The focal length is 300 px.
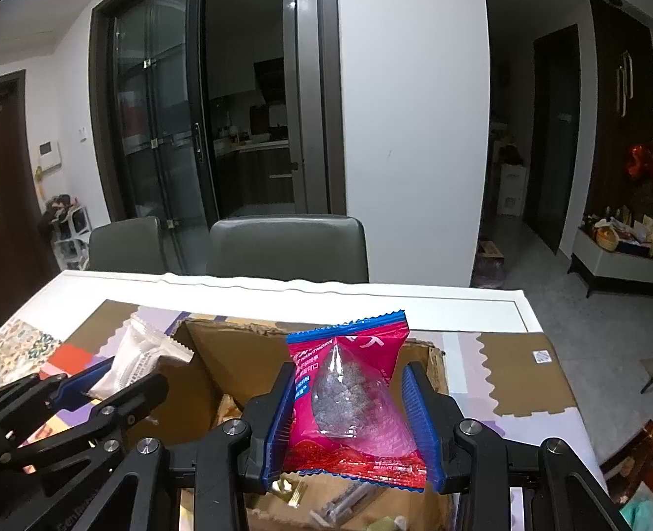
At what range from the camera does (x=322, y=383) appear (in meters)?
0.103

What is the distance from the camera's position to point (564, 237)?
6.327ft

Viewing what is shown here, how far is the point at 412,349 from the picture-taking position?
21.7 cm

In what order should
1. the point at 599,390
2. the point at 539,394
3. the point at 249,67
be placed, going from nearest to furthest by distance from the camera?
the point at 539,394 < the point at 599,390 < the point at 249,67

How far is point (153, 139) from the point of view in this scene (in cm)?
141.3

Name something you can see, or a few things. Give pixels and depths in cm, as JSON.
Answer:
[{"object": "pink hawthorn packet", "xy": [352, 392], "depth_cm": 9.9}]

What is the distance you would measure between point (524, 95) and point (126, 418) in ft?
12.042

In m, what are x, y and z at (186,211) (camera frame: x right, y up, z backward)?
(-0.819, 0.325, -1.620)

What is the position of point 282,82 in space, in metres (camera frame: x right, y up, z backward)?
(-0.527, 2.053, -2.946)

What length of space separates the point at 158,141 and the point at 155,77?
1.274 feet

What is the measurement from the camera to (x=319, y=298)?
0.549m

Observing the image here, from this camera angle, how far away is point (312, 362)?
0.116 m

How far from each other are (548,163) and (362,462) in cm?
317.5

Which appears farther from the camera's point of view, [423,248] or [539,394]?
[423,248]

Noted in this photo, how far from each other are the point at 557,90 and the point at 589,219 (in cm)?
133.0

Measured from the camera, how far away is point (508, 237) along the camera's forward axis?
2.432 metres

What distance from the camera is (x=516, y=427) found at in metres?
0.265

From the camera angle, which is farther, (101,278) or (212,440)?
(101,278)
